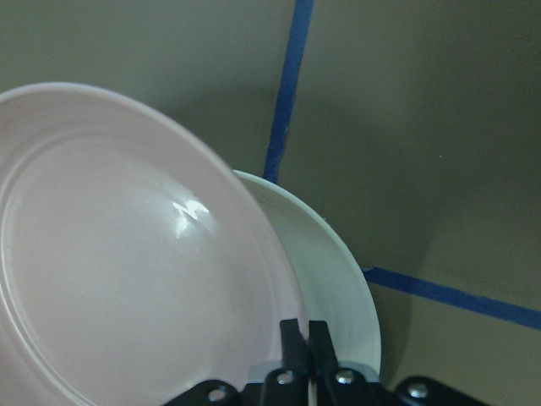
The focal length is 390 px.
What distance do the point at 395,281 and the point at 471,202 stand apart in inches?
2.28

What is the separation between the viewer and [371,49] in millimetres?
202

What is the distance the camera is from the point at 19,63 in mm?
268

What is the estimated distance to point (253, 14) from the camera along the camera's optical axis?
0.709 feet

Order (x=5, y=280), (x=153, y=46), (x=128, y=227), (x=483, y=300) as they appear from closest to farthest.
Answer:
(x=128, y=227)
(x=5, y=280)
(x=483, y=300)
(x=153, y=46)

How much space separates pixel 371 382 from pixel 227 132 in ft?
0.528

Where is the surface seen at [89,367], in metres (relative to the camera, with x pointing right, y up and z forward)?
(-0.086, -0.076, 0.182)

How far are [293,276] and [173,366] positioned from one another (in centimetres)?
7.2

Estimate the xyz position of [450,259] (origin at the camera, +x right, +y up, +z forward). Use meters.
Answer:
(0.095, -0.029, 0.209)

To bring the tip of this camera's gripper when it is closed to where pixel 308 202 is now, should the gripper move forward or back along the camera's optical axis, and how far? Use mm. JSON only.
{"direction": "forward", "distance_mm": 65}

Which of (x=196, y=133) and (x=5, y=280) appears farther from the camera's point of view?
(x=196, y=133)

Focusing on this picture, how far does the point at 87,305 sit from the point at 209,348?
2.36 inches

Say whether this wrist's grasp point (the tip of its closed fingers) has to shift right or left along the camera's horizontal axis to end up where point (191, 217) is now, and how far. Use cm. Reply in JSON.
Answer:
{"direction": "left", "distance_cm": 4.4}

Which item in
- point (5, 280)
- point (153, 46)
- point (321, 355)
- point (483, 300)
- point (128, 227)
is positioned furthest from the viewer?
point (153, 46)

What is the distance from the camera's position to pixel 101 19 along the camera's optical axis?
24.3cm

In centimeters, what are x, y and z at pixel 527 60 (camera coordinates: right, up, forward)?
(12.0, 6.8, 18.3)

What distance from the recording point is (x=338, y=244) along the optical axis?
0.196m

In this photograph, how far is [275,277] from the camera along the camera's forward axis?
0.458 feet

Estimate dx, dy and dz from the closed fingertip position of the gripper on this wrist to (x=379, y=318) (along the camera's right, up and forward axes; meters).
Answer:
(0.049, -0.008, 0.065)

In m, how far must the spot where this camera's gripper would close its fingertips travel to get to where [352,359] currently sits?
0.067

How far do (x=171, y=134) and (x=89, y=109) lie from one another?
33mm

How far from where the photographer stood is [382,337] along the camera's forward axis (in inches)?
8.93

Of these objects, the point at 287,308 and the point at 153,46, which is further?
the point at 153,46

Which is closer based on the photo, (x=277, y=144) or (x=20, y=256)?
(x=20, y=256)

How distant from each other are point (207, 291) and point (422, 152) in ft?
0.425

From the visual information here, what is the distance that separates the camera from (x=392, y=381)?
23.0 cm

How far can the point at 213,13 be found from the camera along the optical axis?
22.2 centimetres
